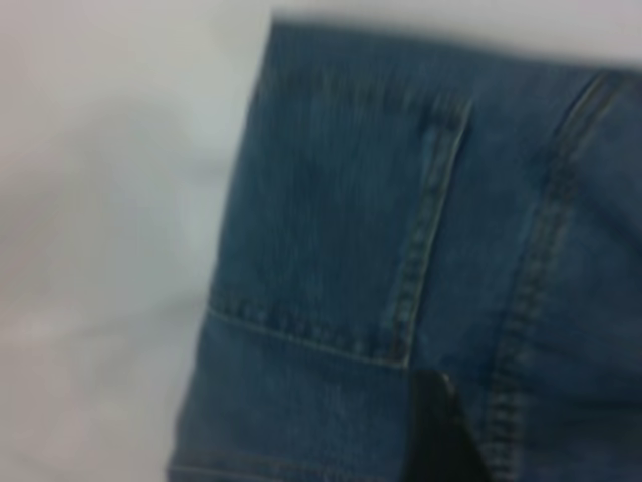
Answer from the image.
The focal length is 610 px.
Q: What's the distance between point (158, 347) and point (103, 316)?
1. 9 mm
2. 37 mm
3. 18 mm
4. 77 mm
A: 2
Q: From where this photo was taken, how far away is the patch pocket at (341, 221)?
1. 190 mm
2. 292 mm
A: 2
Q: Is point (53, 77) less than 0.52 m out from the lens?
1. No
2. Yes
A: 2
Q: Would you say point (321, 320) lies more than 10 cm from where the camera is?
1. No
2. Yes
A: 2
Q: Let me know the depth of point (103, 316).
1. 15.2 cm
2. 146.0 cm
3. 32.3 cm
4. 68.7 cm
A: 3
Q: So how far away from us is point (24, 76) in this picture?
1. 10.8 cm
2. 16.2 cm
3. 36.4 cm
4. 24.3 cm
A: 3
